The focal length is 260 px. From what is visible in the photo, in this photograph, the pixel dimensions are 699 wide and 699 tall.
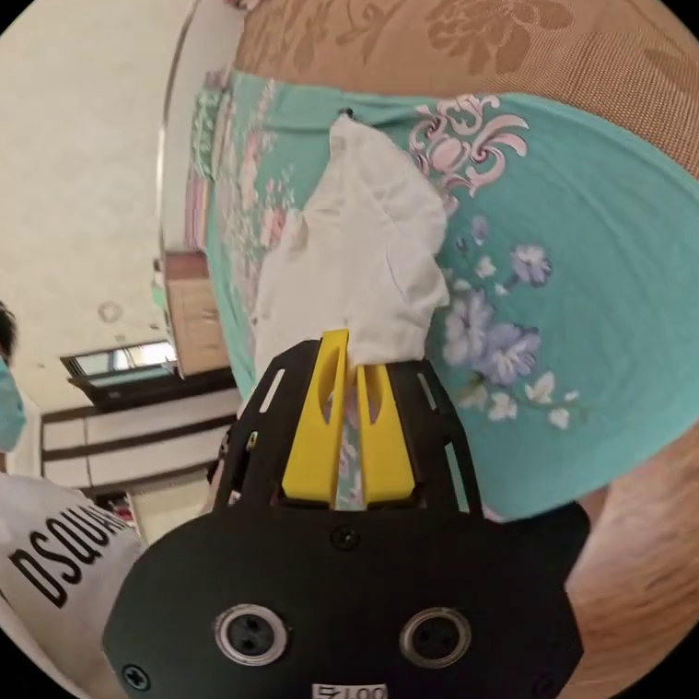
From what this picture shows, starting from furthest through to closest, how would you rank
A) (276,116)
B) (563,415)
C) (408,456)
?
1. (276,116)
2. (563,415)
3. (408,456)

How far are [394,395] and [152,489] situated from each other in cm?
386.6

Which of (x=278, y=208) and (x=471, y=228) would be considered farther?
(x=278, y=208)

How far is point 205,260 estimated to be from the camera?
5.644 feet

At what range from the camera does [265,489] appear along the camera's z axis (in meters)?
0.059

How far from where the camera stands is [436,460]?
67 millimetres

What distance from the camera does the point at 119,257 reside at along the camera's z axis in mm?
1432

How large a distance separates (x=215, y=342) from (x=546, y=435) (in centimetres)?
234.5

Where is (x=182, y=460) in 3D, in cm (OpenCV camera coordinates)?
(-197.8, 134.3, 254.4)

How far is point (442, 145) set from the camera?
16.7cm

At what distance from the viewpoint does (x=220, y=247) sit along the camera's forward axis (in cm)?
110.8

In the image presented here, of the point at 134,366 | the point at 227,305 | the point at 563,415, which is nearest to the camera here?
the point at 563,415

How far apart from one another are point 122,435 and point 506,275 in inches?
151.20

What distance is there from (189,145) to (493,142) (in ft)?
6.414

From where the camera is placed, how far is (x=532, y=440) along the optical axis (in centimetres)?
14.4

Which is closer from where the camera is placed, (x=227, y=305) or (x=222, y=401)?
(x=227, y=305)

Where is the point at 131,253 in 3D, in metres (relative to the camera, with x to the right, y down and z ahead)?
(-1.694, -0.723, 1.476)

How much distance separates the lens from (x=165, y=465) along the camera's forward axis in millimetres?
2448

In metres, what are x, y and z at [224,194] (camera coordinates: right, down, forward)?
(-0.572, -0.702, 0.964)

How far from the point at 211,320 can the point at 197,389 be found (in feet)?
5.185

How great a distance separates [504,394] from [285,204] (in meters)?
0.478

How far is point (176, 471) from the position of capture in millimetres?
2469

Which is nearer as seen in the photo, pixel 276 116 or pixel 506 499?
pixel 506 499
